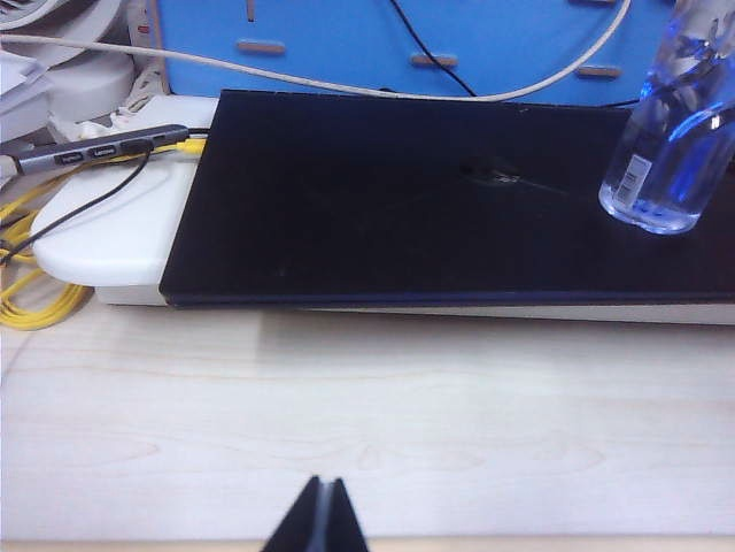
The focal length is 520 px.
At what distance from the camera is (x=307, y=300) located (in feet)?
0.75

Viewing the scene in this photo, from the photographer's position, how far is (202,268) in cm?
23.7

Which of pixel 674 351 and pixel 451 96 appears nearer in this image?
pixel 674 351

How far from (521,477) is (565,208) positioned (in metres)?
0.15

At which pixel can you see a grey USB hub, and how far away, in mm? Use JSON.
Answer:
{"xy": [98, 148], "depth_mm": 342}

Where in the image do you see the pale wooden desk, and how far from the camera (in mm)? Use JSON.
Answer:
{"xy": [368, 415], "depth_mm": 267}

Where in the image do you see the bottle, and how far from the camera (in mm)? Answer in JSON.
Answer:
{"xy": [672, 128], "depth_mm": 268}

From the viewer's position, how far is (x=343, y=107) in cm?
40.8

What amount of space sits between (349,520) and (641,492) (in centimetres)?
21.7

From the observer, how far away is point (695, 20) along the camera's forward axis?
251 mm

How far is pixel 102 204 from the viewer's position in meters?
0.32

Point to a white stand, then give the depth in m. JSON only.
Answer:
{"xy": [116, 230], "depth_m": 0.297}

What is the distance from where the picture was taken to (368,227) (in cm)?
27.4

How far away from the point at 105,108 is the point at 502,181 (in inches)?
16.45

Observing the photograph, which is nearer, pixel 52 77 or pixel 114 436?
pixel 114 436

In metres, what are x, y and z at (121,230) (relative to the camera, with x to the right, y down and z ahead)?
(-0.145, -0.027, 0.297)

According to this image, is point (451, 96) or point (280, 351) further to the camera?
point (451, 96)

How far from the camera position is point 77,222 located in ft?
0.99

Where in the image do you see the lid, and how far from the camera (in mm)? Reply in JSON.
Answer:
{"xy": [402, 196], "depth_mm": 302}

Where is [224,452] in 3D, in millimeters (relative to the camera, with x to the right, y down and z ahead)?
(-72, 82, 245)

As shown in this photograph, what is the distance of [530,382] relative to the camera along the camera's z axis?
0.962 feet

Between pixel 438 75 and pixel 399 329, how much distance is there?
0.28 m
